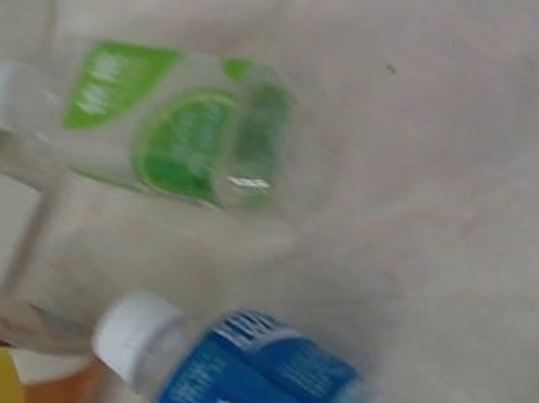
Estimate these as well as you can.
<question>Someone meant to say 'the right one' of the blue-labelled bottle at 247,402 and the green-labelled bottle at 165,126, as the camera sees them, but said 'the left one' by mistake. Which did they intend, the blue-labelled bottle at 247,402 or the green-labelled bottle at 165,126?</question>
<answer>the blue-labelled bottle</answer>
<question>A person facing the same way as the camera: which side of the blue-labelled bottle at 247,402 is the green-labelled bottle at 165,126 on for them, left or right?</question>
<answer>left</answer>
